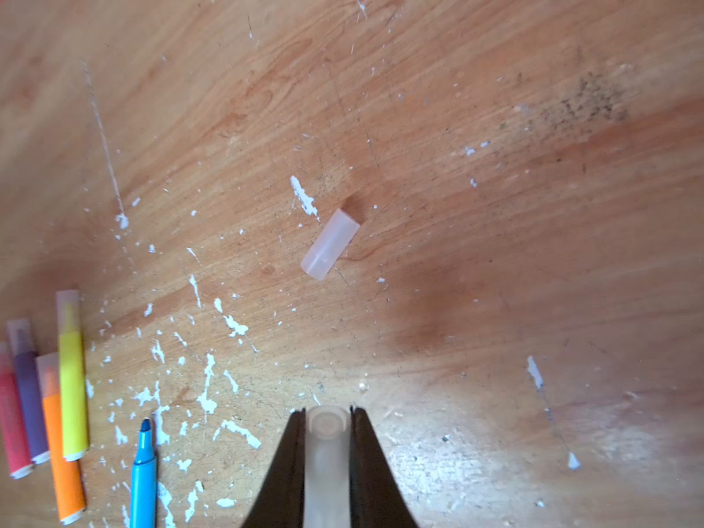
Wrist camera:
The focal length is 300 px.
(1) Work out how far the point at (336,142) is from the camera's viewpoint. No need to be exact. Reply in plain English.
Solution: Looking through the camera, the point at (336,142) is about 170 millimeters away.
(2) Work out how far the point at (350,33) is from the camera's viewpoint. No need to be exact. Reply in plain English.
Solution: Looking through the camera, the point at (350,33) is about 170 millimeters away.
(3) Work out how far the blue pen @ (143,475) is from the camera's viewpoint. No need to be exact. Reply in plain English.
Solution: Looking through the camera, the blue pen @ (143,475) is about 203 millimeters away.
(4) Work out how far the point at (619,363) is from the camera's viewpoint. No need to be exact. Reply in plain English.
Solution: Looking through the camera, the point at (619,363) is about 124 millimeters away.
